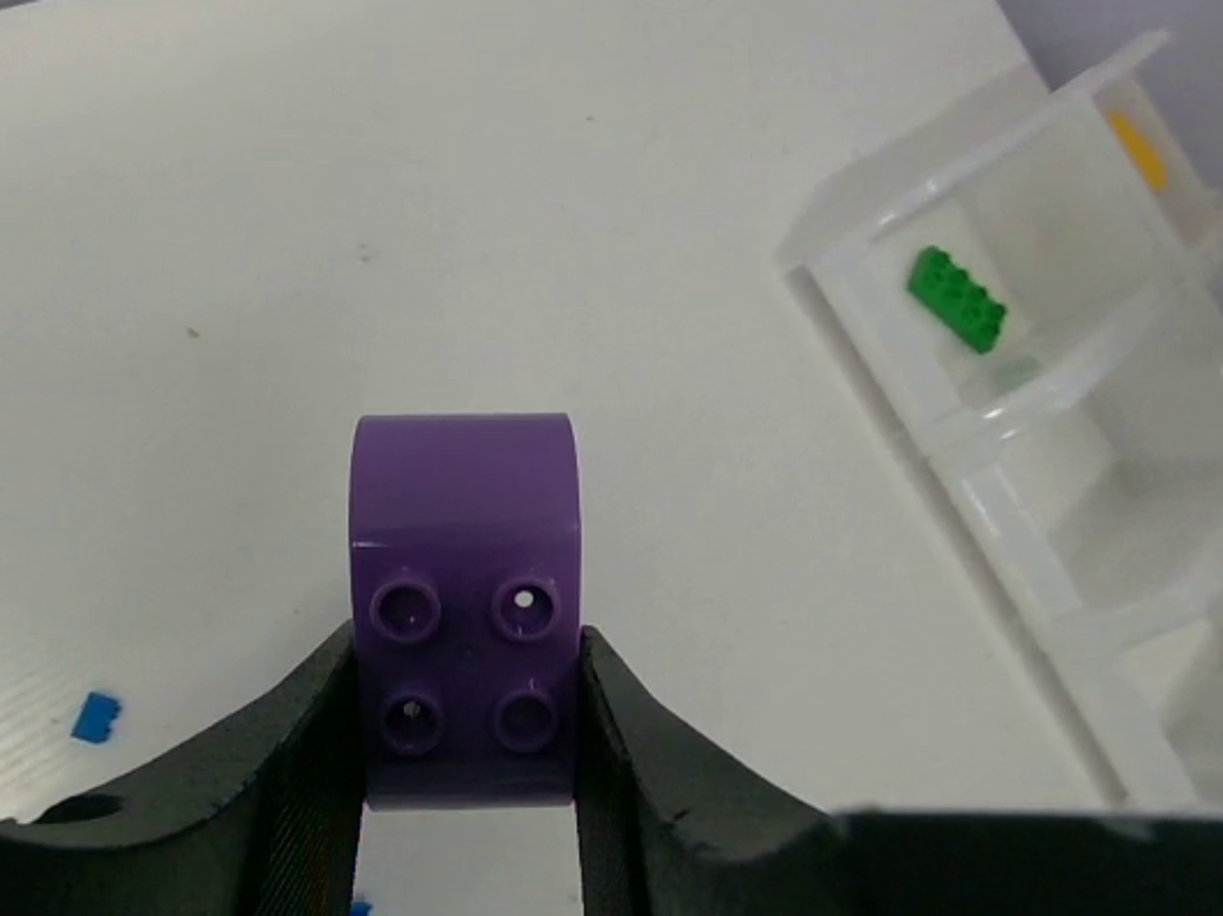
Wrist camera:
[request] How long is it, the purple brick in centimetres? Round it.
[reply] 6 cm.
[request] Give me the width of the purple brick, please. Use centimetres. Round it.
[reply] 3 cm.
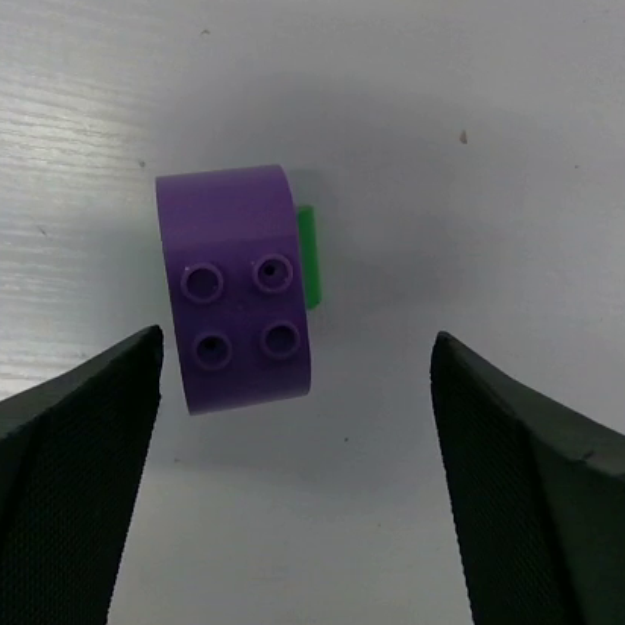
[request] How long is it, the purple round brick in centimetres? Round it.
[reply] 6 cm.
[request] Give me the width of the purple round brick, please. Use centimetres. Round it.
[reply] 3 cm.
